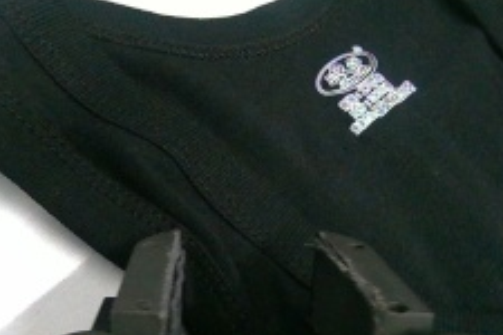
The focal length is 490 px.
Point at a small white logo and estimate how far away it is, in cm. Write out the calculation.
Location: (349, 77)
Opposite edges: (339, 56), (386, 113)
Size in the image = √((386 - 339)² + (113 - 56)²) = 74 px
Actual size ≈ 2.3 cm
Distance = focal length · actual size / size in the image = 490 · 2.3 / 74 = 15.2 cm
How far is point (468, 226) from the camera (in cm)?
13.6
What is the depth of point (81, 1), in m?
0.128
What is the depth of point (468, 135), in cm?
14.5
